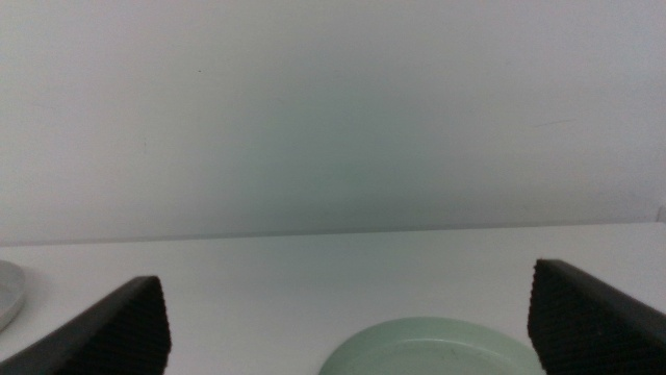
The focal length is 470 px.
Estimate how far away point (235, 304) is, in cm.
47.5
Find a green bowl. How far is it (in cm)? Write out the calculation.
Location: (410, 345)
Edges: (340, 346), (526, 346)
Apparent size = 526 - 340 = 186 px
Physical size ≈ 15.6 cm
Depth = focal length × physical size / apparent size = 470 × 15.6 / 186 = 39.4 cm
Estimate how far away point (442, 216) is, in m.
0.691
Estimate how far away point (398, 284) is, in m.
0.506
